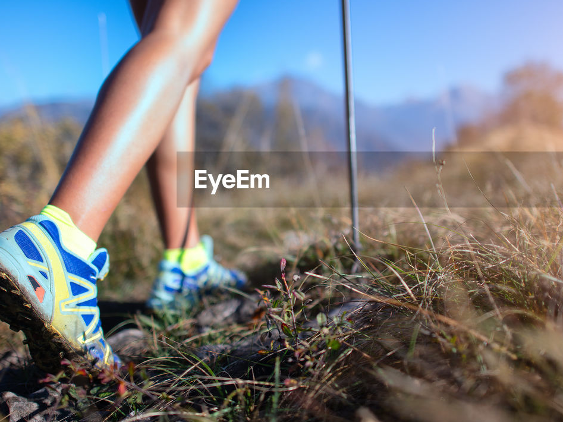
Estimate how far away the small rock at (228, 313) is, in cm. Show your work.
Opposite edges: (195, 317), (260, 306)
Real size ≈ 21.7 cm
Size in the image = √((260 − 195)² + (317 − 306)²) = 66 px
Focal length ≈ 420 px
Distance from the camera = focal length × real size ÷ size in the image = 420 × 21.7 ÷ 66 = 138.1 cm
